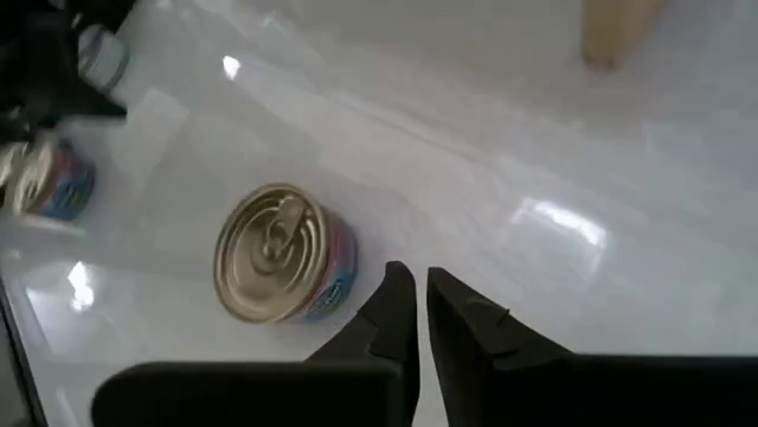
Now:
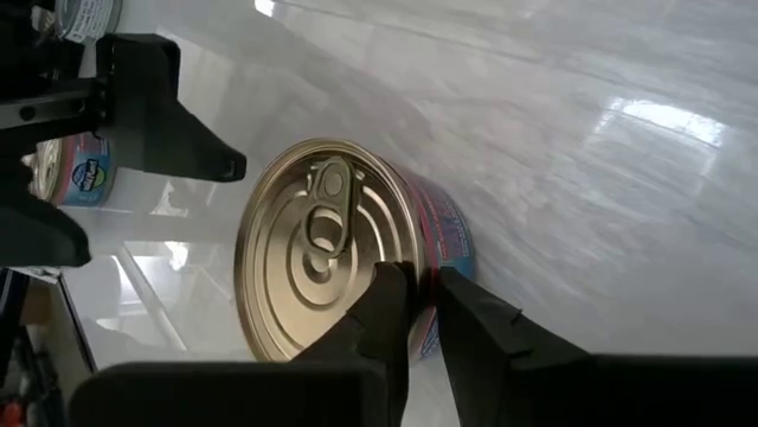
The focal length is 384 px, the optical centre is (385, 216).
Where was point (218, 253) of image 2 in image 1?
[178, 264]
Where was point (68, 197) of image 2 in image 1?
[44, 210]
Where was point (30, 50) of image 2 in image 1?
moved
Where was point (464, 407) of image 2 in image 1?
on the gripper
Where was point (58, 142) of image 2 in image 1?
[50, 168]
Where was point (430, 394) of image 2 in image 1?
[308, 346]
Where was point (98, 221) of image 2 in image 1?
[62, 236]
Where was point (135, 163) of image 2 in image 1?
moved
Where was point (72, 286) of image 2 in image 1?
[14, 292]
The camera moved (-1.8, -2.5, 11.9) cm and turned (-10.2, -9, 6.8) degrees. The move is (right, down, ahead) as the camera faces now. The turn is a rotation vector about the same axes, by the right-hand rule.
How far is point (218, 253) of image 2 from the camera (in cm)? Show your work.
In image 1: (178, 264)
Lens distortion: small
With the camera's turn undone = (178, 264) rotated by (10.2, 9, -6.8) degrees = (255, 213)
Disparity in y = 213 - 253 = -40 px
Pixels from centre = 213 - 216 = -3 px
Depth = (focal length * move down - pixels from centre * move ahead) / disparity = (384 * (-2.5) - (-3) * 11.9) / (-40) = (-960 - (-35.7)) / (-40) = -924.3 / (-40) = 23.1 cm
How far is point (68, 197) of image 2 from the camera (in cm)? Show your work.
In image 1: (44, 210)
Lens distortion: small
With the camera's turn undone = (44, 210) rotated by (10.2, 9, -6.8) degrees = (135, 179)
Disparity in x = 135 - 68 = 67 px
Pixels from centre = 135 - 385 = -250 px
Depth = (focal length * move right - pixels from centre * move ahead) / disparity = (384 * (-1.8) - (-250) * 11.9) / 67 = (-691.2 - (-2975)) / 67 = 2283.8 / 67 = 34.1 cm
